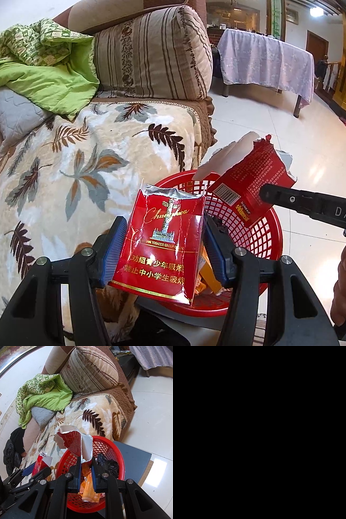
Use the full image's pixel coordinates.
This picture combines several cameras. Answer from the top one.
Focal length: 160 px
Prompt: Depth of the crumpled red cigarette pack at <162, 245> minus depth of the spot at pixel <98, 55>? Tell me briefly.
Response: -15.4 inches.

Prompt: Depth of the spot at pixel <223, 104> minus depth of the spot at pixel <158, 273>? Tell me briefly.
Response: 52.2 inches.

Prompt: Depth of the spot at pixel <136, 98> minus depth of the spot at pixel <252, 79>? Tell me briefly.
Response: -32.1 inches.

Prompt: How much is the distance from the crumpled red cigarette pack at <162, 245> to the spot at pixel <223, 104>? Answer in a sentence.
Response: My estimate is 61.5 inches.

